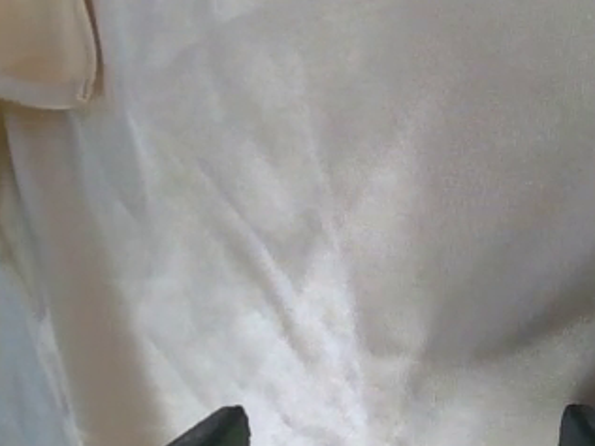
camera-to-point at (29, 91) distance	32.0 centimetres
the point at (385, 379) depth estimate	18.4 centimetres
depth reading for the point at (571, 339)	14.0 centimetres
